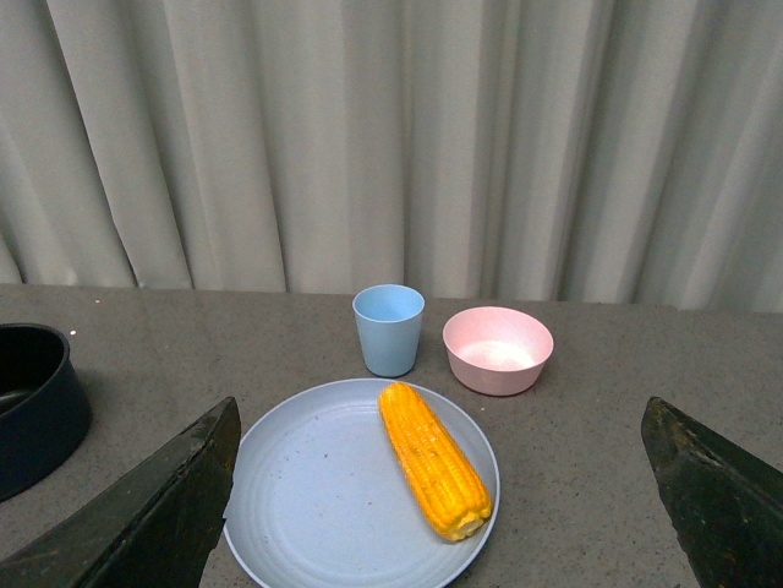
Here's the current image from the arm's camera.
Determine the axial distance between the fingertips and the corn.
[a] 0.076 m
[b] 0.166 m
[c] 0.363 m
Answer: b
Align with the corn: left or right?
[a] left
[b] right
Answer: b
